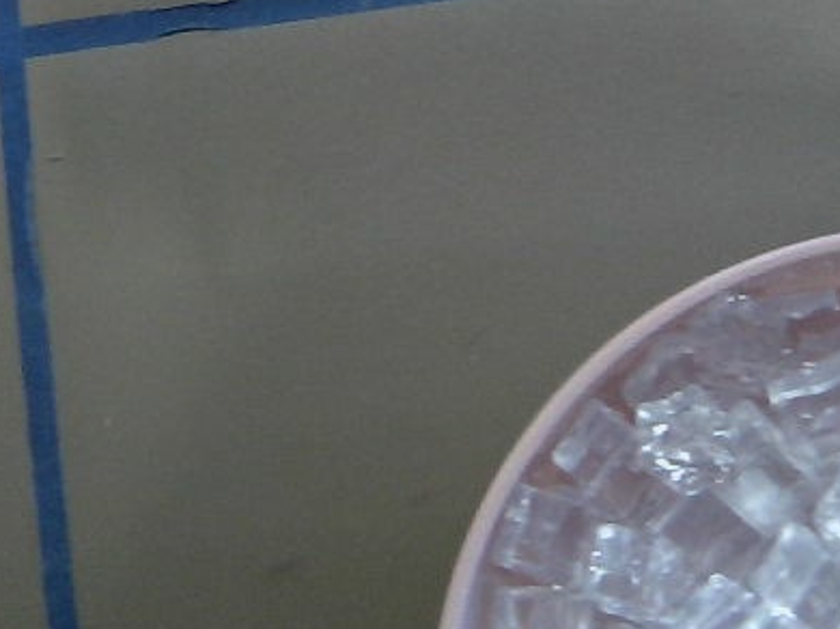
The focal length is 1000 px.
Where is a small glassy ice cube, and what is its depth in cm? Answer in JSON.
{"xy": [541, 522], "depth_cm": 25.2}
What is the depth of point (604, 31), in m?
0.30
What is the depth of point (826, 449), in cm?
24.4
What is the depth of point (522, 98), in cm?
30.5
